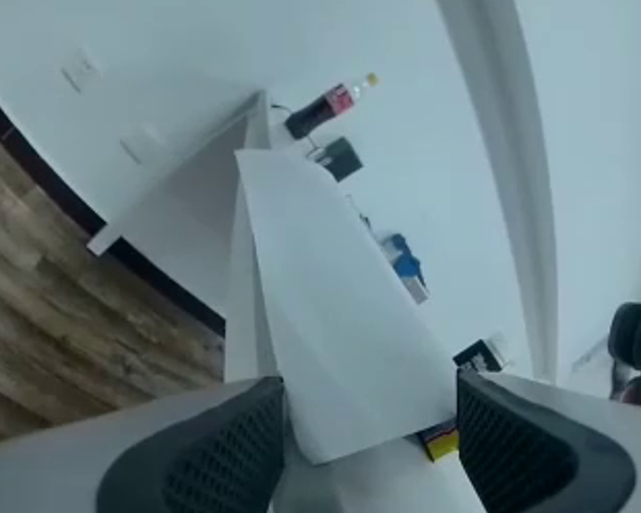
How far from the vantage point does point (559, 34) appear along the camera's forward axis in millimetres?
693

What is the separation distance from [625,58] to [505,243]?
40.23 inches

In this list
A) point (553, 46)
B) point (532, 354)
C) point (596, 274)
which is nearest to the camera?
point (553, 46)

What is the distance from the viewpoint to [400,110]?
933 mm

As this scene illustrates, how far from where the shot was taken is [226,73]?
0.780 m

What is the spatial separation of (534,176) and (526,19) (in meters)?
0.674

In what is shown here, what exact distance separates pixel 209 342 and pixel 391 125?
41.22 inches

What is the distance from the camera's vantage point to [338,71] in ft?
2.718

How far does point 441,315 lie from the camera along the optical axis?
63.61 inches

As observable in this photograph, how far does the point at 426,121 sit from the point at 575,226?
3.271ft

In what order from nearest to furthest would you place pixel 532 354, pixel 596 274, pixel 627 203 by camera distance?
1. pixel 627 203
2. pixel 596 274
3. pixel 532 354

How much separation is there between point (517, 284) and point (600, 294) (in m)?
0.877

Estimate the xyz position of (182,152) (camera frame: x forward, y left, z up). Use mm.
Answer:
(881, 417, 304)

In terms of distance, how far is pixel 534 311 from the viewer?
6.212 ft

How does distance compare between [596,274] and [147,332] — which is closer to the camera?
[147,332]

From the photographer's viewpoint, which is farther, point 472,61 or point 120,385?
point 472,61

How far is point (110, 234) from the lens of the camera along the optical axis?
961mm

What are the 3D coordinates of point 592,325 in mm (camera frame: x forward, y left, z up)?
(2048, -2234, -646)

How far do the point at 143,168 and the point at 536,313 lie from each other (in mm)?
2404

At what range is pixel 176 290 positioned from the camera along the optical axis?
1.131 meters

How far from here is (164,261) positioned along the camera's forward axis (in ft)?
3.509

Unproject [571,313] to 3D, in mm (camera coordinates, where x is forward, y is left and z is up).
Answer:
(1767, -1713, -439)

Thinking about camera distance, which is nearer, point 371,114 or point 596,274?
point 371,114
